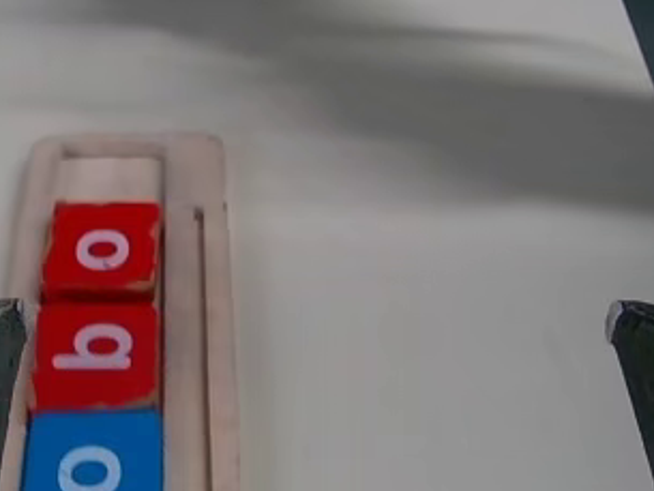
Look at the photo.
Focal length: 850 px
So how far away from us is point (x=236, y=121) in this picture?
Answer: approx. 27.1 centimetres
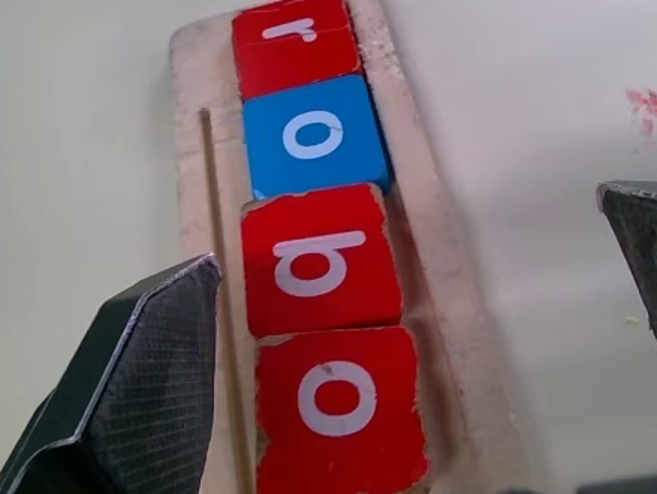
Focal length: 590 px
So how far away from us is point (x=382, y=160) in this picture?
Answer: approx. 13.3 centimetres
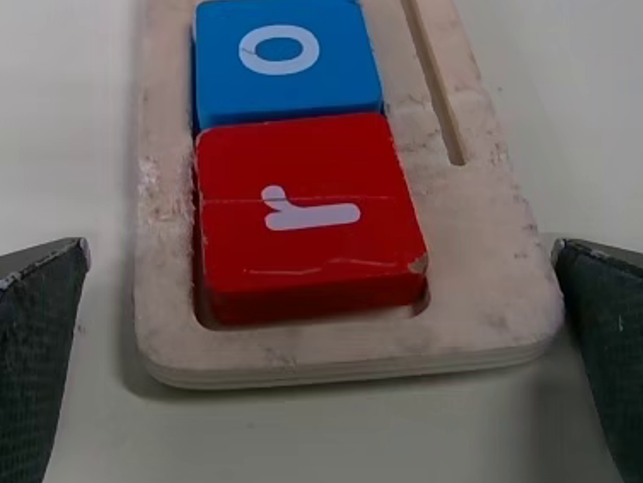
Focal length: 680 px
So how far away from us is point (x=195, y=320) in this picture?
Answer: approx. 9.1 centimetres
